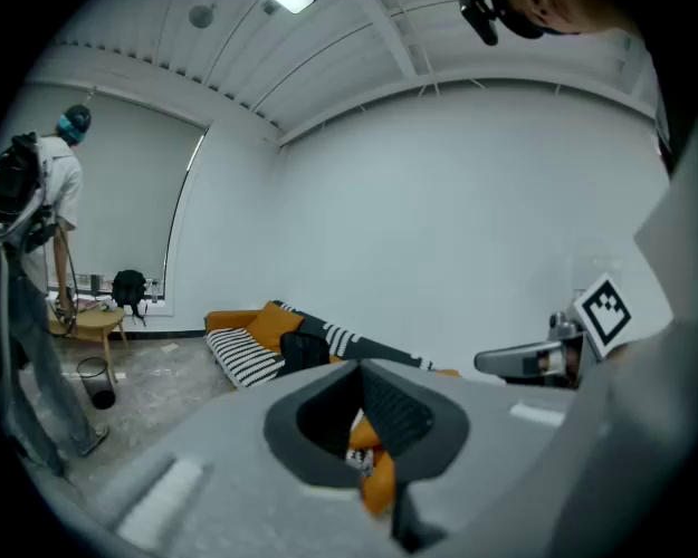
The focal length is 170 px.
Which would the camera see as farther away: point <306, 135> or the backpack located at <305, 349>?
point <306, 135>
please estimate depth for point <302, 259>
Answer in feet. Digits only.
4.9
What's the camera depth reading for point <239, 249>, in feet? Digits only.
6.0
